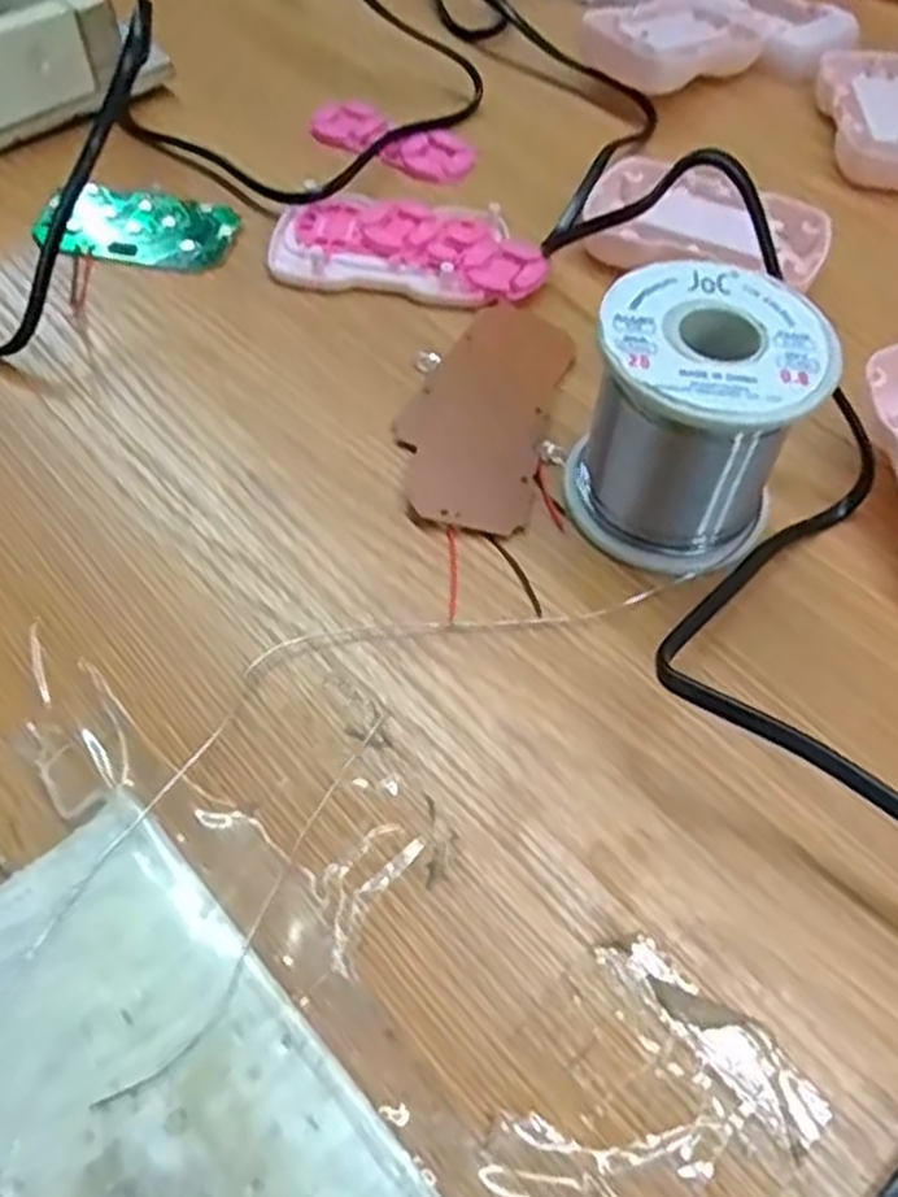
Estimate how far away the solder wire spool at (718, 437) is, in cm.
27.1
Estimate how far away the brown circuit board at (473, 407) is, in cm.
31.4
